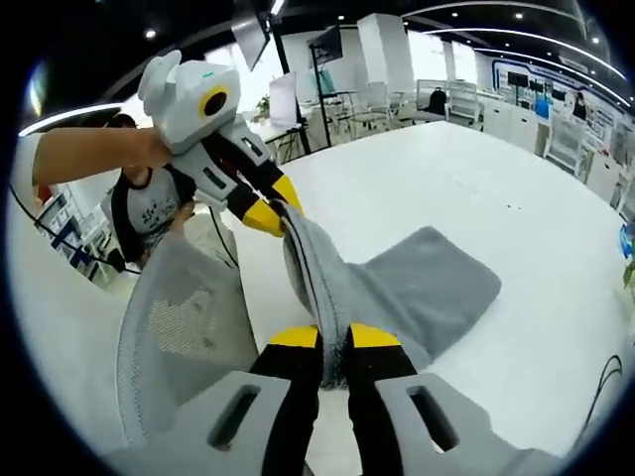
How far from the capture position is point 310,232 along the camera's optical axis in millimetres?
152

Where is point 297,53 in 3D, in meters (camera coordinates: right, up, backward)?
(-0.686, 4.090, -3.459)

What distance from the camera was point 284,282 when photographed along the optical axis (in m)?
0.358

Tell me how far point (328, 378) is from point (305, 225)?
10.6cm

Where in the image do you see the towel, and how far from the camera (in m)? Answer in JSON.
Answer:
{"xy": [417, 288], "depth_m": 0.293}

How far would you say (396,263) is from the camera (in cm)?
33.9

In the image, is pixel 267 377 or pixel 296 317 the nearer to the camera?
pixel 267 377

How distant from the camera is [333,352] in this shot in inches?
3.73

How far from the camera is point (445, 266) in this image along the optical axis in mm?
308

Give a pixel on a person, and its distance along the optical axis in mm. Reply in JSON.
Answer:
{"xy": [149, 208], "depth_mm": 672}

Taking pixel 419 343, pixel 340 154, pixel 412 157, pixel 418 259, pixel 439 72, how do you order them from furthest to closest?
pixel 439 72 > pixel 340 154 > pixel 412 157 > pixel 418 259 > pixel 419 343

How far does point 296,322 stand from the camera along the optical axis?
0.293m

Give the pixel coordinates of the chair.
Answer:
(184,337)

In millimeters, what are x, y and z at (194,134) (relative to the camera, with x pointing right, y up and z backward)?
(-117, 85, -143)

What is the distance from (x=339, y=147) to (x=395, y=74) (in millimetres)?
4253

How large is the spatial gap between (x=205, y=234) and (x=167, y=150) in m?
0.684

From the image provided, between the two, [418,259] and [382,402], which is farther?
[418,259]

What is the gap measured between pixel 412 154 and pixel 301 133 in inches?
23.19

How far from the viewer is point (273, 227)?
0.198 metres

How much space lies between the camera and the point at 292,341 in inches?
3.49
